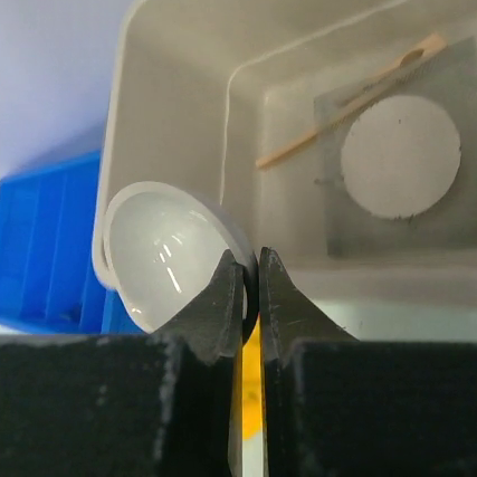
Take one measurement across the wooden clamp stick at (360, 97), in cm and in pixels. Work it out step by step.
Physical size: about 17.3 cm
Opposite edges: (263, 169), (442, 38)
Apparent size = sqrt((442 - 263)^2 + (169 - 38)^2) = 222 px
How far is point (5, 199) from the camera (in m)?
0.626
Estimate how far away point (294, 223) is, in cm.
36.1
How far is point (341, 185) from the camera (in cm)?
33.8
